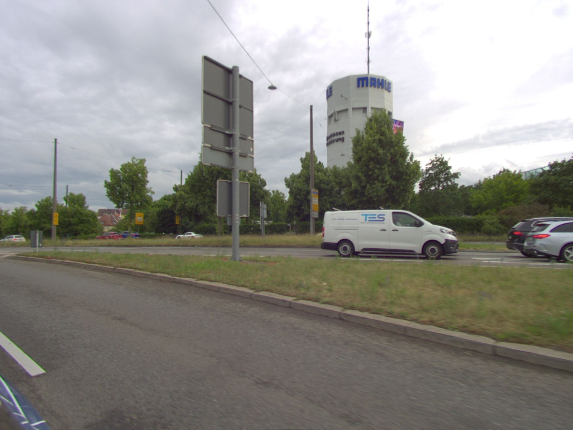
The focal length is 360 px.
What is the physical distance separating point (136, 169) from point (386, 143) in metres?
24.1

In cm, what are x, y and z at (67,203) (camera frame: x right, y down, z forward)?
(-4271, -221, 7060)

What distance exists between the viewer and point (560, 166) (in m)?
56.7

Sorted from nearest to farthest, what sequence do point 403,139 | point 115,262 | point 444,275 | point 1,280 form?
point 444,275 < point 1,280 < point 115,262 < point 403,139

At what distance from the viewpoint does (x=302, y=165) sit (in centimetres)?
5366

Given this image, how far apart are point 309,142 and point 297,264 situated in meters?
22.9

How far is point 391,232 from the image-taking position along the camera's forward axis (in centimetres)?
1349

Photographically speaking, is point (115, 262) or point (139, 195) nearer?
point (115, 262)

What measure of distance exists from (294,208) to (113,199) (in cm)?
2515

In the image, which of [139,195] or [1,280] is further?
[139,195]

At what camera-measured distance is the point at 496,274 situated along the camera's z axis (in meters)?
6.76

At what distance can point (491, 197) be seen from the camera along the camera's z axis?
65.1 metres

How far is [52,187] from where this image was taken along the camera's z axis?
4115 cm

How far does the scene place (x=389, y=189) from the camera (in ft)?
87.5

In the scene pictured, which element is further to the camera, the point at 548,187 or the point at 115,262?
the point at 548,187

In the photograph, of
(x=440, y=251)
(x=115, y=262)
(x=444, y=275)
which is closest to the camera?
(x=444, y=275)

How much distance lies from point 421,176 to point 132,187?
27.6 metres

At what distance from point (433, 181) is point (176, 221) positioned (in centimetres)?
4087

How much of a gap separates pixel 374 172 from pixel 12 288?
22.5 metres

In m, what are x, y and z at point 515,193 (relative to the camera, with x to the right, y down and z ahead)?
(41.21, -3.75, 63.57)

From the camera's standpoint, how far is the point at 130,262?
36.0 ft

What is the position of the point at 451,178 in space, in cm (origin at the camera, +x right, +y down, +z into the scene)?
(2321, -492, 4979)

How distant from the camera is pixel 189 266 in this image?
374 inches
